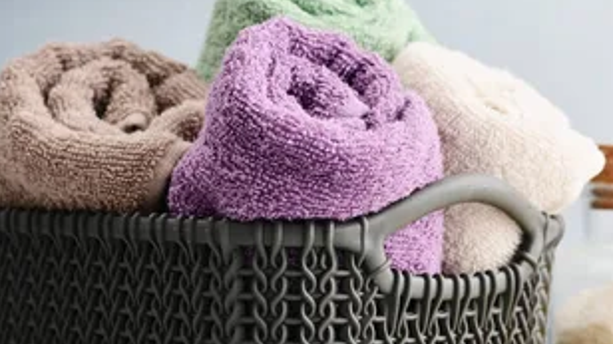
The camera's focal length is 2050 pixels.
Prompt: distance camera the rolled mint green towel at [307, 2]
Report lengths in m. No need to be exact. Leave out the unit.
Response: 1.03

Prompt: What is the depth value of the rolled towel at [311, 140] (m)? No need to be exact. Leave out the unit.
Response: 0.90

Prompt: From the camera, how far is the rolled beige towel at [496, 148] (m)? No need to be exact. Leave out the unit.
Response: 1.01

